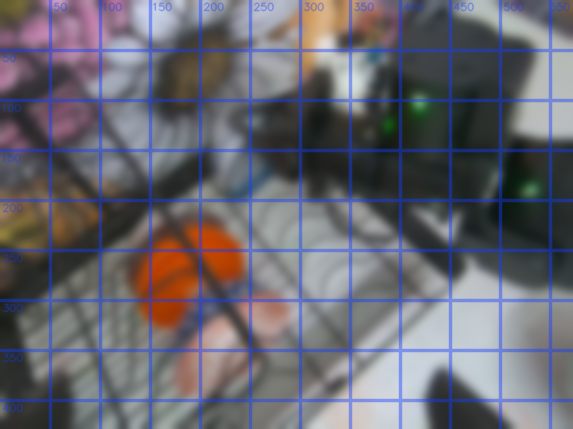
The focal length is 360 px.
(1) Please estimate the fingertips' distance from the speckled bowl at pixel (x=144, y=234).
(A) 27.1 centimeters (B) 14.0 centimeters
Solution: (A) 27.1 centimeters
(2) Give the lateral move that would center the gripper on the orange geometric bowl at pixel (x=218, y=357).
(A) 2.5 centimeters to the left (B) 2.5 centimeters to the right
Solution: (A) 2.5 centimeters to the left
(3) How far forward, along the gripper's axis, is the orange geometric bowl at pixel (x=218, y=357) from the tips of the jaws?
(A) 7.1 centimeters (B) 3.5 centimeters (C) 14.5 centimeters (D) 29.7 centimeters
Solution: (C) 14.5 centimeters
